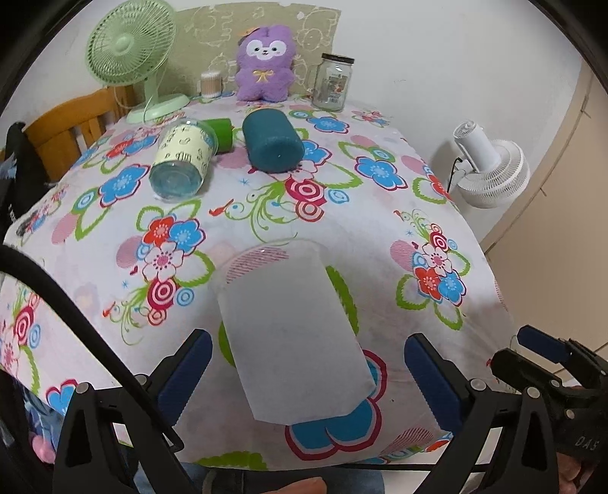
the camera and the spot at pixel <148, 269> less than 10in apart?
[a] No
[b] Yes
[b] Yes
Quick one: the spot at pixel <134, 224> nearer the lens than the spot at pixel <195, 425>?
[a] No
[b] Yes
[a] No
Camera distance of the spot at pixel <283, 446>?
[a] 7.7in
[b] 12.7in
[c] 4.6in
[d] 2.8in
[c] 4.6in
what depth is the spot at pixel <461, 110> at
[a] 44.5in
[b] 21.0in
[b] 21.0in
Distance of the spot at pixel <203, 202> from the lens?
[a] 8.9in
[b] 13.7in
[a] 8.9in
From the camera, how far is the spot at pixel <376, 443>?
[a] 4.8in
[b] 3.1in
[a] 4.8in
